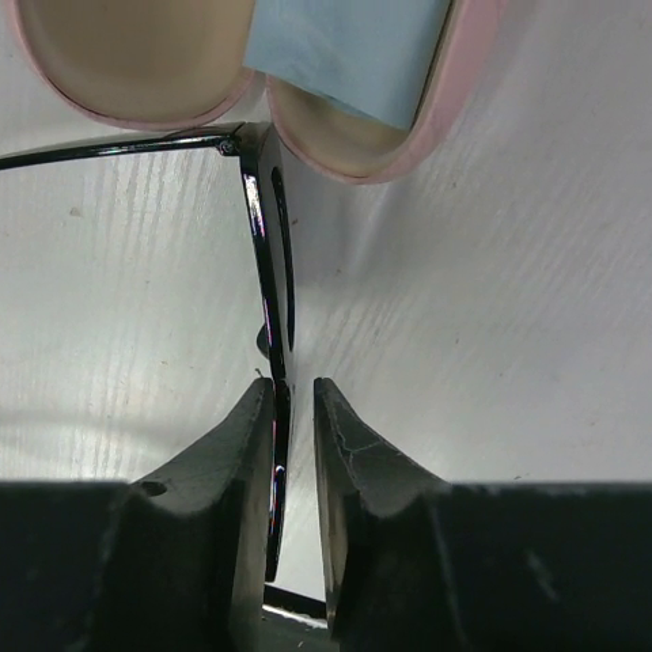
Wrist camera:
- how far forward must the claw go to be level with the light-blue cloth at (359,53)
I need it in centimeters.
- 3.6 centimeters.
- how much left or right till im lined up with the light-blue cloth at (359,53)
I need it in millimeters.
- Right: 15 millimeters.
